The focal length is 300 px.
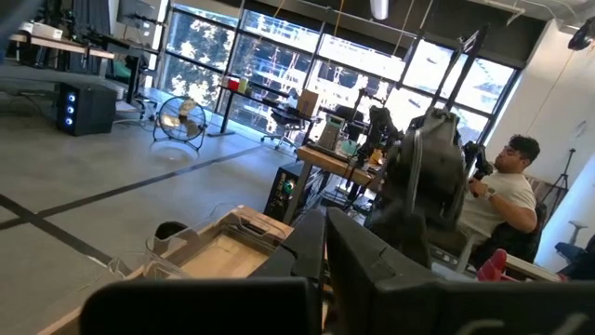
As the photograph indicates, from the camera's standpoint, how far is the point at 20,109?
3068 mm

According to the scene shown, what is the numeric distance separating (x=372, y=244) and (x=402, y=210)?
180mm

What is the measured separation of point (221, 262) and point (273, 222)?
26.8 centimetres

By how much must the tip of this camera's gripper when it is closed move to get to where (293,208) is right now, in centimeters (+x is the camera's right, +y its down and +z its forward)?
(-5.3, 24.7, 198.5)

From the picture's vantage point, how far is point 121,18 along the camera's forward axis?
3525mm

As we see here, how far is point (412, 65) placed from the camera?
13.136 feet

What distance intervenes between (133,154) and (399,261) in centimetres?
341.9

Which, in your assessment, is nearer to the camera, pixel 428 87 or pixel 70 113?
pixel 70 113

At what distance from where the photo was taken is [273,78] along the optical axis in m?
4.584

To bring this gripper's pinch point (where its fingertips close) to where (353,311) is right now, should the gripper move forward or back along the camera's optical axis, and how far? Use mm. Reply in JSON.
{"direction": "back", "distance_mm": 37}

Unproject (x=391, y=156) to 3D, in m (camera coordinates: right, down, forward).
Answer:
(0.092, -0.014, 0.301)

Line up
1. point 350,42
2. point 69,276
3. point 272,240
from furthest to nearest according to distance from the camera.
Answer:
point 350,42 > point 69,276 > point 272,240

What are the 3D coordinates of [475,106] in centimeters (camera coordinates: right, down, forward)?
(231.5, -83.9, 393.0)

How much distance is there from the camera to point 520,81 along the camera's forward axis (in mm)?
3566

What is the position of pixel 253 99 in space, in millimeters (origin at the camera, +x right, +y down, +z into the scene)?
(-669, -1034, 4374)

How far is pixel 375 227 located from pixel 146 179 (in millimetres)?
2785

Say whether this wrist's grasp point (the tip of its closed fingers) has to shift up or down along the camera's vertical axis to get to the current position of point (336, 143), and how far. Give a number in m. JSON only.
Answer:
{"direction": "up", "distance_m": 0.208}

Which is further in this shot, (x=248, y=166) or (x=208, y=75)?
(x=208, y=75)

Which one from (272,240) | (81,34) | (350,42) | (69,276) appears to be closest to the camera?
(272,240)

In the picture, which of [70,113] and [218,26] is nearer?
[70,113]

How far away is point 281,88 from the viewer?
4569 millimetres

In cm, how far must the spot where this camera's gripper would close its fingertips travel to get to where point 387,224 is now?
14.9

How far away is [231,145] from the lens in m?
4.416

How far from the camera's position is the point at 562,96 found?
134.24 inches

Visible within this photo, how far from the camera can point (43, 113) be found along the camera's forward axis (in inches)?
123.91

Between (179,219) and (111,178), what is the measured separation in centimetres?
75.1

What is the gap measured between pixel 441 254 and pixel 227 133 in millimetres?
3725
